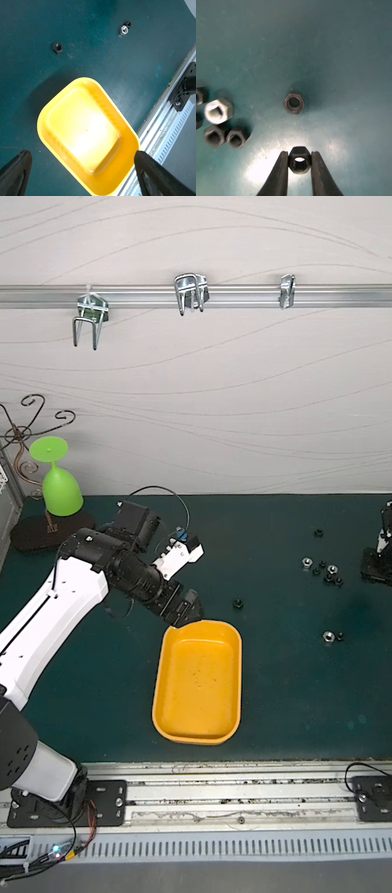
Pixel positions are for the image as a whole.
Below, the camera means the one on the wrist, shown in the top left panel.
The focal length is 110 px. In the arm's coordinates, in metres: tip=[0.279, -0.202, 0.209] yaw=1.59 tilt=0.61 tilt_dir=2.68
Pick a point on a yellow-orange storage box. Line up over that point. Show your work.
Yellow-orange storage box: at (80, 127)
Where the gripper would land: (60, 121)
Error right in the image: about 0.054 m
Error up in the image: about -0.018 m
Image right, in the arm's axes = (cos(yaw), sin(yaw)) = (cos(1.59), sin(1.59)) = (-0.019, 1.000)
Image up, in the arm's axes = (-sin(yaw), cos(yaw)) = (-1.000, -0.019)
Move = error right * image right + error up * image up = 0.054 * (-0.019, 1.000) + (-0.018) * (-1.000, -0.019) = (0.017, 0.054) m
New position = tip + move = (0.279, -0.202) + (0.017, 0.054) = (0.296, -0.148) m
Length of the move = sqrt(0.017^2 + 0.054^2) = 0.057 m
Already lined up (within 0.02 m)? 0.057 >= 0.02, so no
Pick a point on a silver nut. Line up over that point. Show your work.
Silver nut: at (124, 30)
Where the gripper would land: (60, 121)
Error right in the image: about 0.193 m
Error up in the image: about 0.251 m
Image right, in the arm's axes = (cos(yaw), sin(yaw)) = (cos(1.59), sin(1.59)) = (-0.019, 1.000)
Image up, in the arm's axes = (-sin(yaw), cos(yaw)) = (-1.000, -0.019)
Move = error right * image right + error up * image up = 0.193 * (-0.019, 1.000) + 0.251 * (-1.000, -0.019) = (-0.255, 0.188) m
New position = tip + move = (0.279, -0.202) + (-0.255, 0.188) = (0.024, -0.014) m
Length of the move = sqrt((-0.255)^2 + 0.188^2) = 0.317 m
Already lined up (within 0.02 m)? 0.317 >= 0.02, so no
